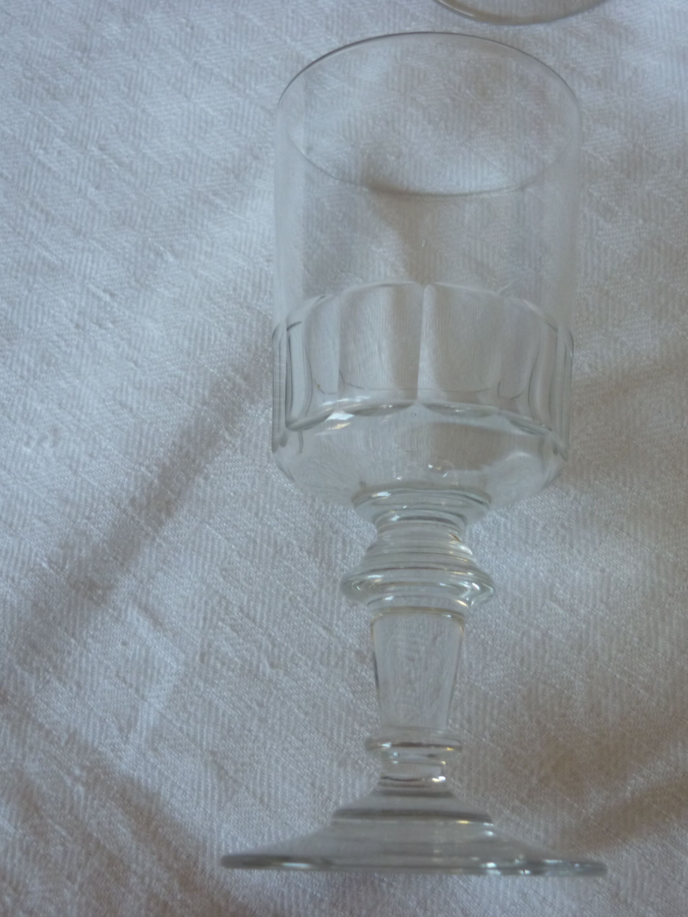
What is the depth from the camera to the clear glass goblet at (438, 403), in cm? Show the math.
Edge pixels: (417, 31), (417, 869)
Physical span across the line of sight ~ 15.7 cm
Span in the image = 869 - 31 = 838 px
Focal length ~ 1160 px
Distance from the camera = focal length * physical span / span in the image = 1160 * 15.7 / 838 = 21.7 cm
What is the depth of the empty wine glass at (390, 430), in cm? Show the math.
Edge pixels: (438, 32), (411, 870)
Physical span across the line of sight ~ 15.7 cm
Span in the image = sqrt((438 - 411)**2 + (870 - 32)**2) = 838 px
Distance from the camera = focal length * physical span / span in the image = 1160 * 15.7 / 838 = 21.7 cm
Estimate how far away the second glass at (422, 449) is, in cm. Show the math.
Edge pixels: (417, 31), (417, 872)
Physical span across the line of sight ~ 15.8 cm
Span in the image = 872 - 31 = 841 px
Distance from the camera = focal length * physical span / span in the image = 1160 * 15.8 / 841 = 21.8 cm
